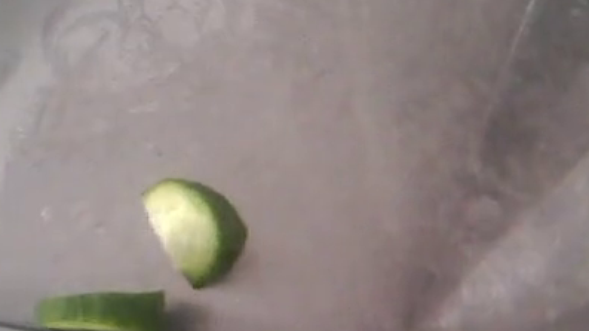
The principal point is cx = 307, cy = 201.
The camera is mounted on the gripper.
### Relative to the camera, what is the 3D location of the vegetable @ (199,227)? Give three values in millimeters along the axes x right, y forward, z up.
(-22, 150, -6)

